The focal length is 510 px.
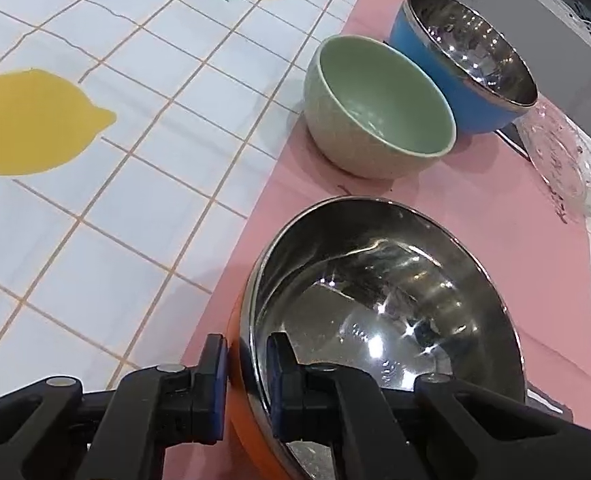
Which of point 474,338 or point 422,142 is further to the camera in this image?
point 422,142

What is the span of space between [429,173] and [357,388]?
0.886 ft

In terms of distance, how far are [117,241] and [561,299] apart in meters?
0.32

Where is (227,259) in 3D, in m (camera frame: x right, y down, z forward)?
(-0.032, 0.009, 0.237)

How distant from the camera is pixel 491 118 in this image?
33.5cm

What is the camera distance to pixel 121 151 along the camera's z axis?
0.787 feet

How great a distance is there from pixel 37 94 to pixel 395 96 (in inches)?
8.62

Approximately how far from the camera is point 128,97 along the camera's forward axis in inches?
10.19

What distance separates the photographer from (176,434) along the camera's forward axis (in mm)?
94

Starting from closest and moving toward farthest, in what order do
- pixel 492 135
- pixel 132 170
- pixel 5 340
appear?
pixel 5 340 → pixel 132 170 → pixel 492 135

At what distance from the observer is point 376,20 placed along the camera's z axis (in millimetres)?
430

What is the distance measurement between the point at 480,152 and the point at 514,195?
44 millimetres

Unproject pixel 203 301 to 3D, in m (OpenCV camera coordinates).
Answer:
(-0.040, 0.027, 0.220)

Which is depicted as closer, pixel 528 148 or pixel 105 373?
pixel 105 373

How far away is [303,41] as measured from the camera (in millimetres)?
359

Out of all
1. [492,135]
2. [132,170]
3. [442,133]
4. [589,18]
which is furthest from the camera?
[589,18]

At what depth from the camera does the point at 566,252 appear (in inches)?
15.11

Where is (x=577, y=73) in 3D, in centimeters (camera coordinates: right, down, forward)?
(88.9, -50.6, 134.6)

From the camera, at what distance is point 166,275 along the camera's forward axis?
0.719ft

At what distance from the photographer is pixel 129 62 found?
0.894 ft

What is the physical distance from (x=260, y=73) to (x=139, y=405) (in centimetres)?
27.1

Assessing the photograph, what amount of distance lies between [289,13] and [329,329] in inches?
10.81
